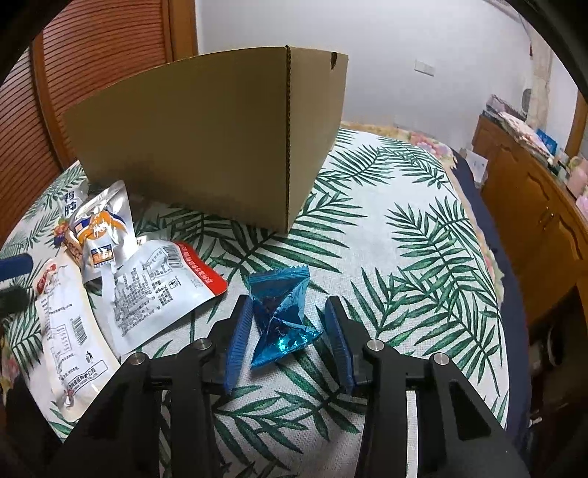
- which is nearer, the crinkled blue foil packet at [281, 316] or point [392, 180]
- the crinkled blue foil packet at [281, 316]
- Which of point [267, 69] and the tall brown cardboard box at [206, 147] is at the front, depth-wise?
- point [267, 69]
- Compare point [186, 367] with point [446, 177]: which one is closer to the camera?
- point [186, 367]
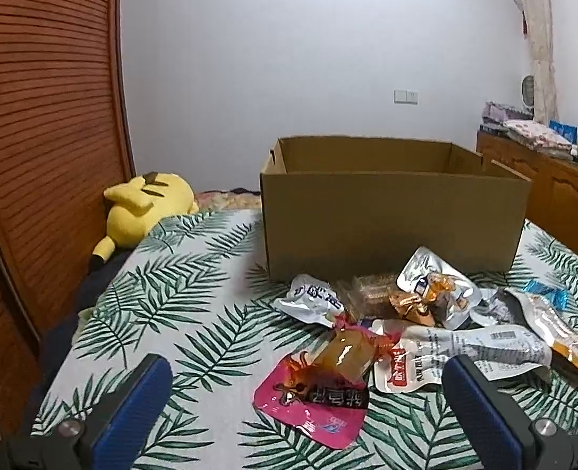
- which is nearer, the pink pouch at [311, 405] or the box at [391, 224]
- the pink pouch
- Which of the leaf-print cloth at [184, 293] and point [282, 129] is at the front, depth-wise?
- the leaf-print cloth at [184, 293]
- Compare point [423, 134] with point [351, 415]: which one is closer to the camera?
- point [351, 415]
